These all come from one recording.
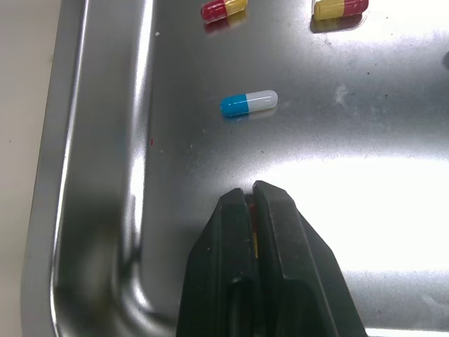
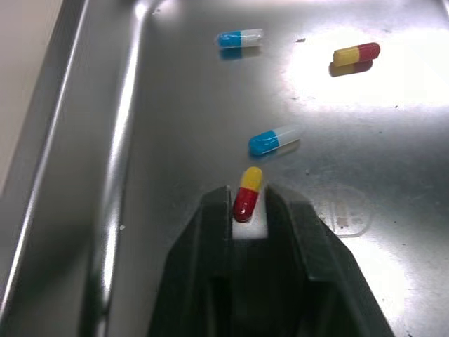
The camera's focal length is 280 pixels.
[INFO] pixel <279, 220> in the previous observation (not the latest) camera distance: 7.2 cm
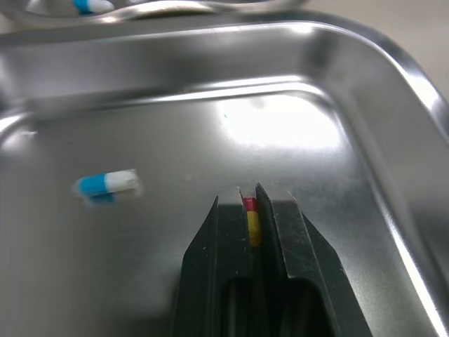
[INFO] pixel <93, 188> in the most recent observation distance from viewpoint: 10.5 cm
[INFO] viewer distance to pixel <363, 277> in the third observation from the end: 9.0 cm
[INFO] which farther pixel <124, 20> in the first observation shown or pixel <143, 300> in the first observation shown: pixel <124, 20> in the first observation shown
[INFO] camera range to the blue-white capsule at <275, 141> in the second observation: 10.8 cm
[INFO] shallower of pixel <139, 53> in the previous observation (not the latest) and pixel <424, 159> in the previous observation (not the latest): pixel <424, 159> in the previous observation (not the latest)
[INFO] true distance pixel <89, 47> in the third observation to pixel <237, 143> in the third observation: 7.9 cm
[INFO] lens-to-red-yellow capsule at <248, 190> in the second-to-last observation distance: 10.1 cm
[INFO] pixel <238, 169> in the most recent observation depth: 11.4 cm
